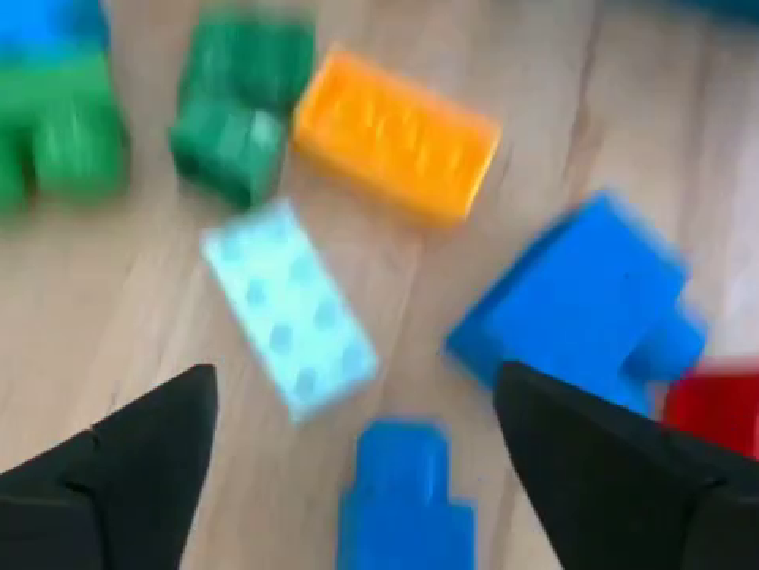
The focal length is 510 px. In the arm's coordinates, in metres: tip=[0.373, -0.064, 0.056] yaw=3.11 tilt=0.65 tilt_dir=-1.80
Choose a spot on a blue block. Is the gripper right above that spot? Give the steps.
Blue block: at (407, 531)
Where the gripper would land: (311, 400)
Gap right in the picture ≈ 0.021 m
Gap up in the picture ≈ -0.035 m
Picture right, in the arm's axes = (cos(yaw), sin(yaw)) = (cos(3.11), sin(3.11)) = (-1.000, 0.032)
Picture up, in the arm's axes = (-sin(yaw), cos(yaw)) = (-0.032, -1.000)
Move = gap right · picture right + gap up · picture up = 0.021 · (-1.000, 0.032) + (-0.035) · (-0.032, -1.000) = (-0.020, 0.036) m
Target = tip + move = (0.373, -0.064) + (-0.020, 0.036) = (0.353, -0.028) m
Distance to move = √((-0.020)² + 0.036²) = 0.041 m
Lined up (within 0.02 m)? 0.041 ≥ 0.02, so no
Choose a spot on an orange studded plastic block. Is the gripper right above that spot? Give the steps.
Orange studded plastic block: at (375, 125)
Where the gripper would land: (311, 400)
Gap right in the picture ≈ 0.022 m
Gap up in the picture ≈ 0.095 m
Picture right, in the arm's axes = (cos(yaw), sin(yaw)) = (cos(3.11), sin(3.11)) = (-1.000, 0.032)
Picture up, in the arm's axes = (-sin(yaw), cos(yaw)) = (-0.032, -1.000)
Move = gap right · picture right + gap up · picture up = 0.022 · (-1.000, 0.032) + 0.095 · (-0.032, -1.000) = (-0.025, -0.094) m
Target = tip + move = (0.373, -0.064) + (-0.025, -0.094) = (0.348, -0.158) m
Distance to move = √((-0.025)² + (-0.094)²) = 0.097 m
Lined up (within 0.02 m)? 0.097 ≥ 0.02, so no
